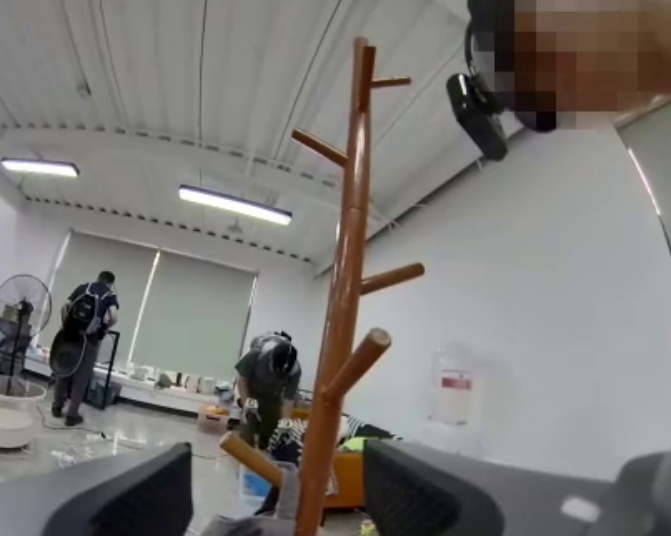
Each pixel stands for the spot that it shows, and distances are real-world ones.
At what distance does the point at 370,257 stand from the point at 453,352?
6.036 ft

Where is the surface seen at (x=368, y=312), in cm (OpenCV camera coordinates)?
(37.7, 48.1, 279.1)

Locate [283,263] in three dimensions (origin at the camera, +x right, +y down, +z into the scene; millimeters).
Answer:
(-867, -85, 4237)

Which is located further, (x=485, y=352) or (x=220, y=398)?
(x=220, y=398)

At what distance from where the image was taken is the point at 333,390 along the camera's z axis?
19.9 cm

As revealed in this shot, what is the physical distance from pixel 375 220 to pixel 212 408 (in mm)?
2970

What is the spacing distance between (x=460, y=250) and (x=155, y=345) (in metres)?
3.978

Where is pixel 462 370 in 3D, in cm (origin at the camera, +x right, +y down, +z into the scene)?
(75.6, 55.7, 134.8)

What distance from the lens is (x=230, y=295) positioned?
375.0 centimetres

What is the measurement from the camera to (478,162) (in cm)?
190.7

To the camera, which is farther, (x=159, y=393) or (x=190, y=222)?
(x=190, y=222)

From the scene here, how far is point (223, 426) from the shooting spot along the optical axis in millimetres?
2386

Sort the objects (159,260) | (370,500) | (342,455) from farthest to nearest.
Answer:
1. (159,260)
2. (342,455)
3. (370,500)

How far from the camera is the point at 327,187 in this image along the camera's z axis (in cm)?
258.8

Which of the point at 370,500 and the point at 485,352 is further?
the point at 485,352

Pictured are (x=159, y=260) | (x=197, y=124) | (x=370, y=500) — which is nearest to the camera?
(x=370, y=500)

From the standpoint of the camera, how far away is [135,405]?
2401mm

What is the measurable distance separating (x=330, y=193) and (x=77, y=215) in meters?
4.116

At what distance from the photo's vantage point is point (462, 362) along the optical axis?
4.517 ft

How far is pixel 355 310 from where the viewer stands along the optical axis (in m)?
0.253

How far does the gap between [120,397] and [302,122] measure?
3.975 m

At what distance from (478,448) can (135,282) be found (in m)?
4.516

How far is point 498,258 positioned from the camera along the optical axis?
1.627 meters
